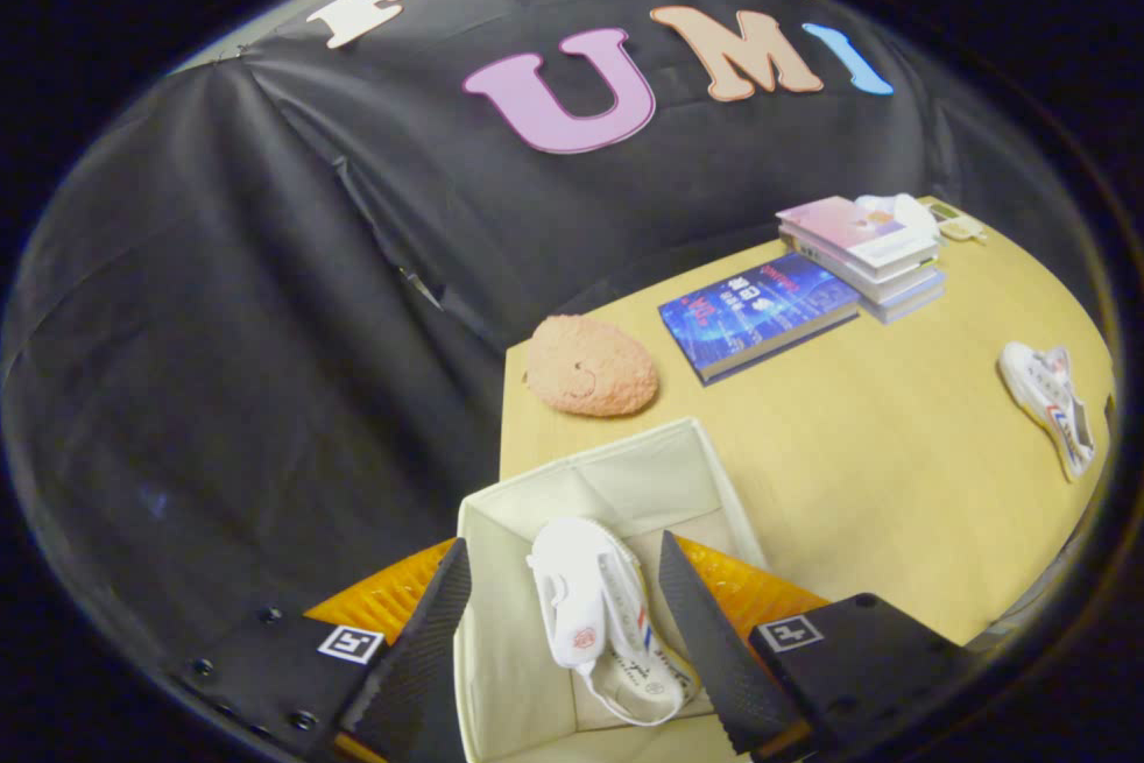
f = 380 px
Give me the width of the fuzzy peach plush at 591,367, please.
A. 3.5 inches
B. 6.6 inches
B
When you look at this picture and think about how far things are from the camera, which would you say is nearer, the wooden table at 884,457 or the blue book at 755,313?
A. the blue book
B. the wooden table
B
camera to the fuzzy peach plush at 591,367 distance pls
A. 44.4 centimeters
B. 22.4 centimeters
A
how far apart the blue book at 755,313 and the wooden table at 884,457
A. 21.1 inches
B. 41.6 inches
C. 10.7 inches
C
